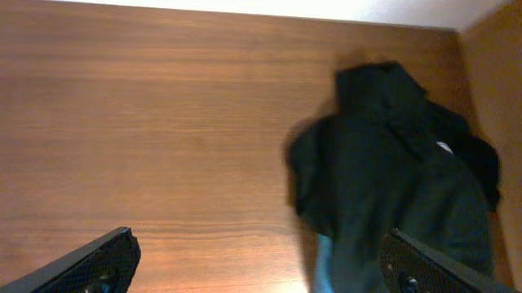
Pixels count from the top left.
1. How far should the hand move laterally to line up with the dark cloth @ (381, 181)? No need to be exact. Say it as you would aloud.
Right nineteen centimetres
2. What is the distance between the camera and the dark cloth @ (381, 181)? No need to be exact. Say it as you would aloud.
Forty-one centimetres
